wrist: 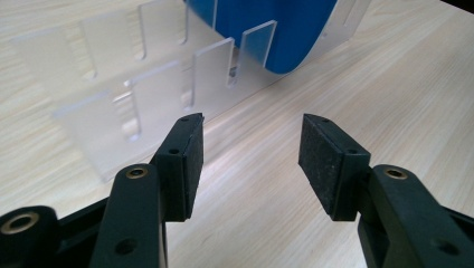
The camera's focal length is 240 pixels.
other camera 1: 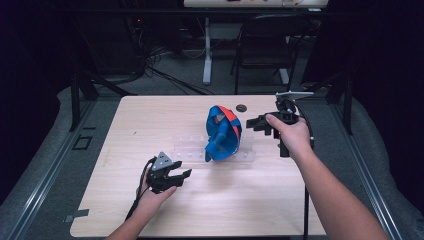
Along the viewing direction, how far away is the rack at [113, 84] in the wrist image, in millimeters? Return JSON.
{"result_mm": 192}

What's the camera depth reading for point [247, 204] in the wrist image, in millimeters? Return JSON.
{"result_mm": 160}

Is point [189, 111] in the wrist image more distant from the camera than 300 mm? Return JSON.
{"result": false}

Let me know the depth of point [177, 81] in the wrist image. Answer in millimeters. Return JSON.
{"result_mm": 141}

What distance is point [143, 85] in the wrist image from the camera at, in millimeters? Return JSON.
{"result_mm": 127}

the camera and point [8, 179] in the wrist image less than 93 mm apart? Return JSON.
{"result": false}

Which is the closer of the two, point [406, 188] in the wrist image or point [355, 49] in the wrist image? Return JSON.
{"result": "point [406, 188] in the wrist image"}

